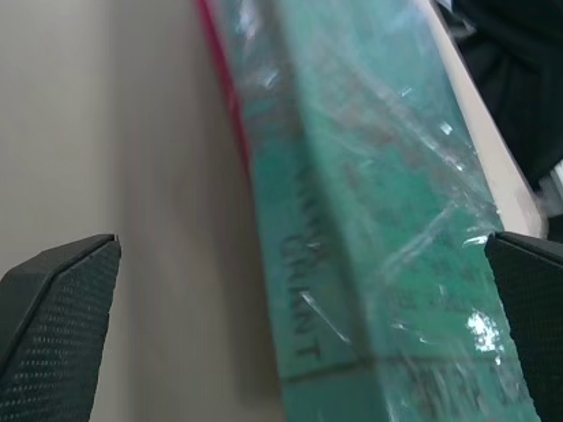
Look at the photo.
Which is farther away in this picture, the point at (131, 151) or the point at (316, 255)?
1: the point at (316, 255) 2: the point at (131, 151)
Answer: 2: the point at (131, 151)
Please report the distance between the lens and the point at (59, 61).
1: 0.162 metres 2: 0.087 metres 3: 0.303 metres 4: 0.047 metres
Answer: 1: 0.162 metres
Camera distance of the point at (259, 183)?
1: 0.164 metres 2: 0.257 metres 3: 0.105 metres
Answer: 1: 0.164 metres
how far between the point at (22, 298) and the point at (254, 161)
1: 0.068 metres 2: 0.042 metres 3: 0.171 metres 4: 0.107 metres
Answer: 4: 0.107 metres
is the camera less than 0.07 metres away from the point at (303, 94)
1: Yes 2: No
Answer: 2: No
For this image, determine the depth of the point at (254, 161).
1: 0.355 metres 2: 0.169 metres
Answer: 2: 0.169 metres
